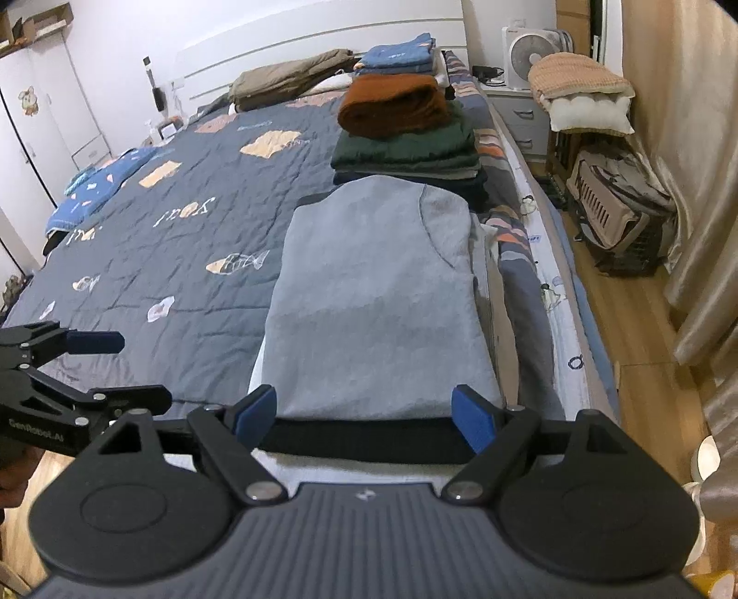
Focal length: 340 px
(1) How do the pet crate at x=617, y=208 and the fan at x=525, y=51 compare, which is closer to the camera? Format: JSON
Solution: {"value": "pet crate"}
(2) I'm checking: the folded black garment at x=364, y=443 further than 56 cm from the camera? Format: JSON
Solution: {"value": false}
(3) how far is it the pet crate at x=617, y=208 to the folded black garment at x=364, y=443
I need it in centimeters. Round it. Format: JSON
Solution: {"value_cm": 108}
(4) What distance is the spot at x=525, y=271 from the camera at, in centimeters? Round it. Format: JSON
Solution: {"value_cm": 47}
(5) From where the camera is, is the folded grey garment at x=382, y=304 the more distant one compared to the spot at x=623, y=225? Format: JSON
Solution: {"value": false}
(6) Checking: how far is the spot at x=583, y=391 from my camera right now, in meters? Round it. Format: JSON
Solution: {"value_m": 0.34}
